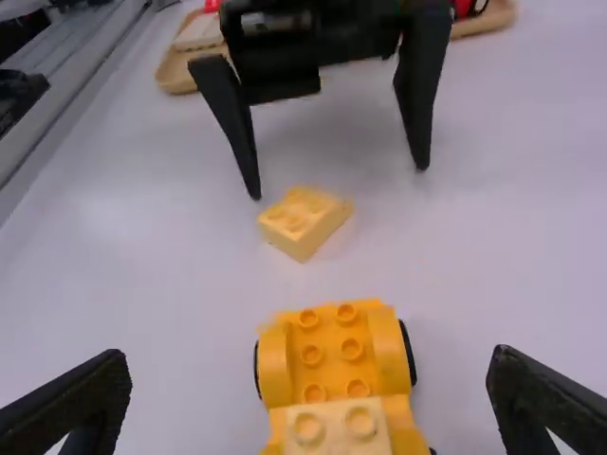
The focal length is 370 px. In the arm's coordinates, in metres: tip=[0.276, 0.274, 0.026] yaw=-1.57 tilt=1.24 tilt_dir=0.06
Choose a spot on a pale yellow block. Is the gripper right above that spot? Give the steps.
Pale yellow block: at (348, 427)
Going straight down, the gripper lands at: (323, 408)
Gap right in the picture ≈ 0.007 m
Gap up in the picture ≈ -0.006 m
Picture right, in the arm's axes = (cos(yaw), sin(yaw)) = (cos(-1.57), sin(-1.57)) = (0.001, -1.000)
Picture up, in the arm's axes = (-sin(yaw), cos(yaw)) = (1.000, 0.001)
Move = gap right × picture right + gap up × picture up = 0.007 × (0.001, -1.000) + (-0.006) × (1.000, 0.001) = (-0.006, -0.007) m
New position = tip + move = (0.276, 0.274) + (-0.006, -0.007) = (0.270, 0.267) m
Distance to move = √((-0.006)² + (-0.007)²) = 0.009 m
Lined up (within 0.02 m)? 0.009 < 0.02, so yes
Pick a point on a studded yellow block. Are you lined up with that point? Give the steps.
Studded yellow block: at (302, 220)
Going straight down, the gripper lands at: (323, 408)
Gap right in the picture ≈ -0.011 m
Gap up in the picture ≈ 0.104 m
Picture right, in the arm's axes = (cos(yaw), sin(yaw)) = (cos(-1.57), sin(-1.57)) = (0.001, -1.000)
Picture up, in the arm's axes = (-sin(yaw), cos(yaw)) = (1.000, 0.001)
Move = gap right × picture right + gap up × picture up = -0.011 × (0.001, -1.000) + 0.104 × (1.000, 0.001) = (0.104, 0.011) m
New position = tip + move = (0.276, 0.274) + (0.104, 0.011) = (0.380, 0.285) m
Distance to move = √(0.104² + 0.011²) = 0.105 m
Lined up (within 0.02 m)? 0.105 ≥ 0.02, so no
